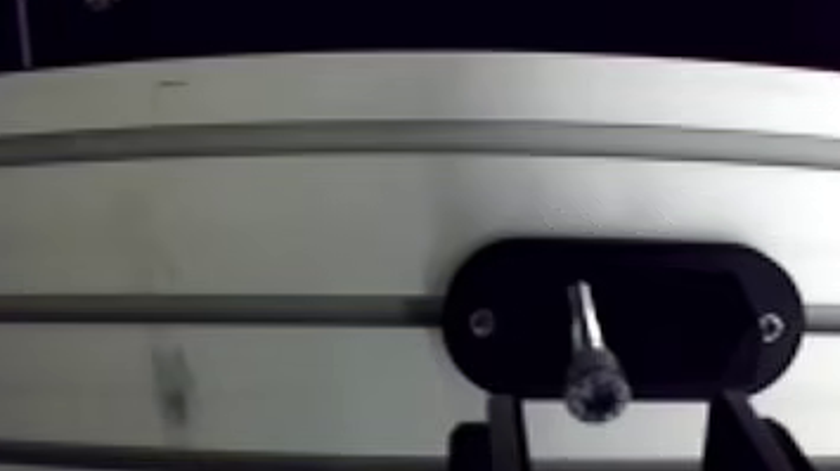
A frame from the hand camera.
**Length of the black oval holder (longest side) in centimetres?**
10.5

